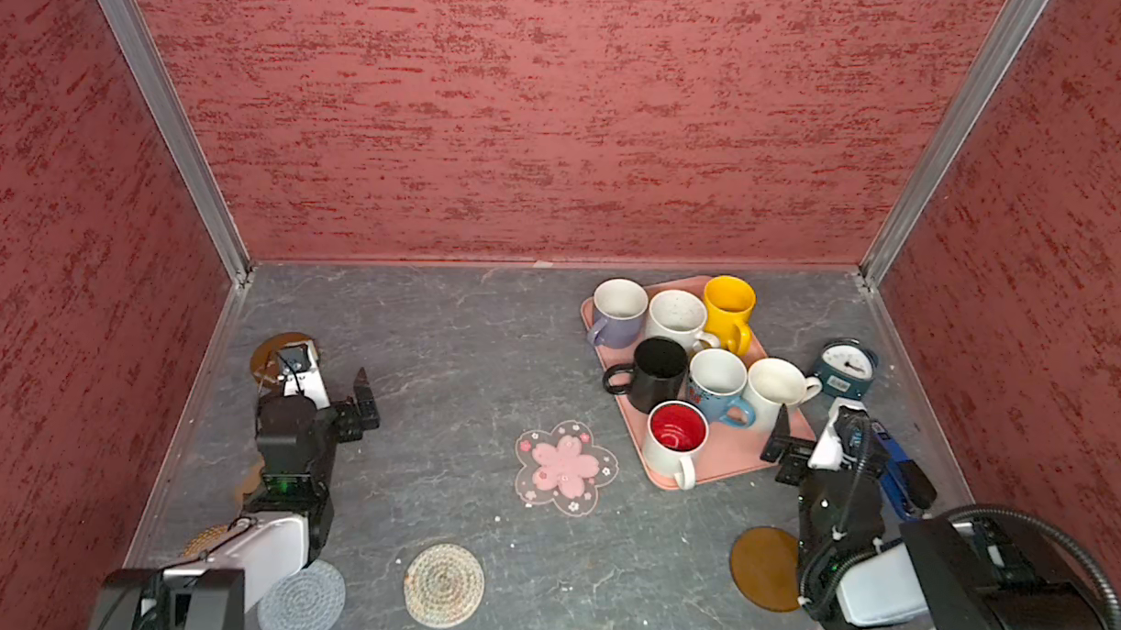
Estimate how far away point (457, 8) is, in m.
0.893
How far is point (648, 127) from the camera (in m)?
1.032
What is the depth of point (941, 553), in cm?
50.2
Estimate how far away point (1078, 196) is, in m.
0.808
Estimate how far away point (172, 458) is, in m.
1.043
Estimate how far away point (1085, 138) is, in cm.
80.3
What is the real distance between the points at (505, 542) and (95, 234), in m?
0.678
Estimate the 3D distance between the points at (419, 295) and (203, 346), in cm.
39.5
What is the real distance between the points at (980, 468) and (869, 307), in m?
0.340
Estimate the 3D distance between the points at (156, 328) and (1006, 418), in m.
1.243
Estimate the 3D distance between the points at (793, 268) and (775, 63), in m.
0.430
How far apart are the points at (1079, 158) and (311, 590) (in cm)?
110.3
